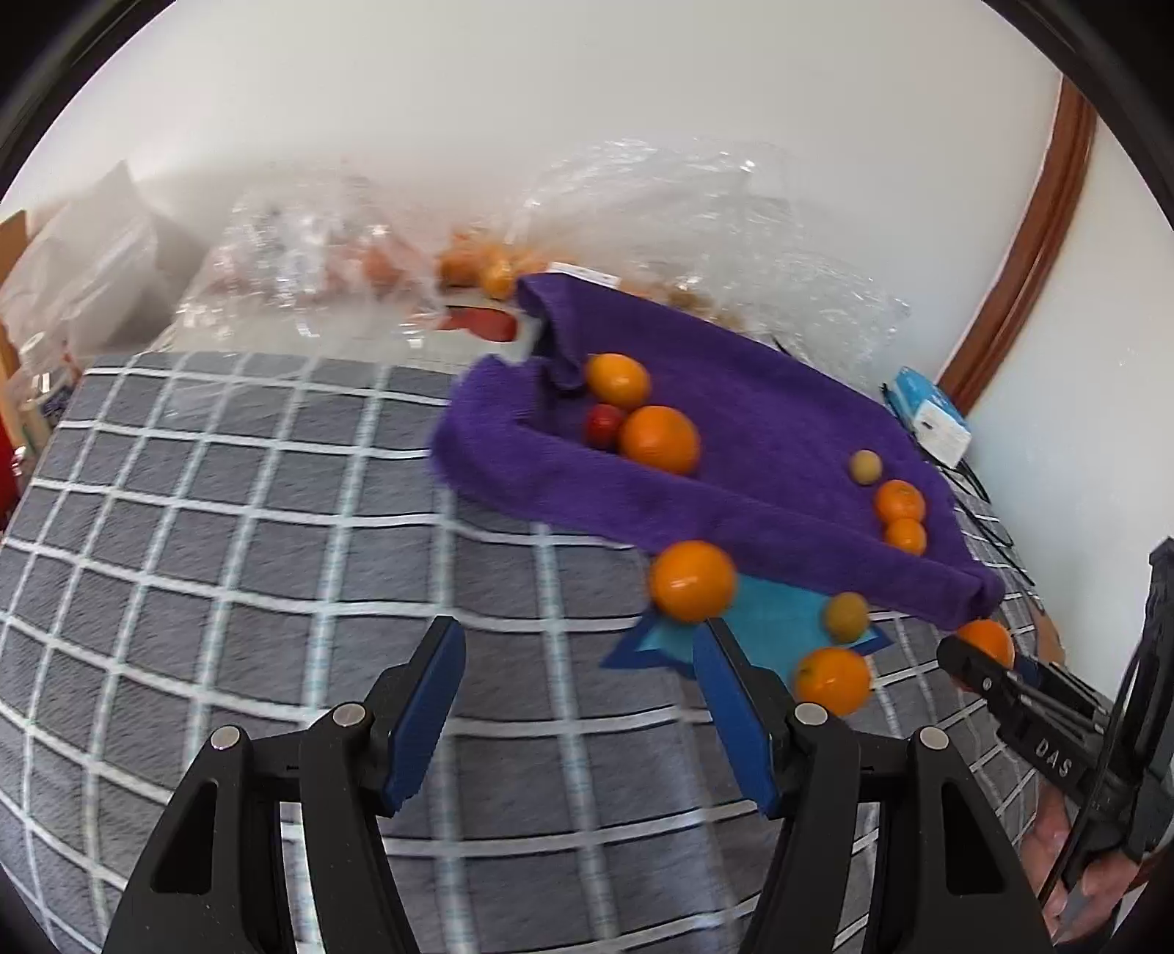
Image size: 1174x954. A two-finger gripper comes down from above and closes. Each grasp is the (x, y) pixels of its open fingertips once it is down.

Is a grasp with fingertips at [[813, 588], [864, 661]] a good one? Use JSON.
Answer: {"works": false, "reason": "blocked"}

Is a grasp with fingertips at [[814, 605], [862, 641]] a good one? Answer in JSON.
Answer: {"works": true}

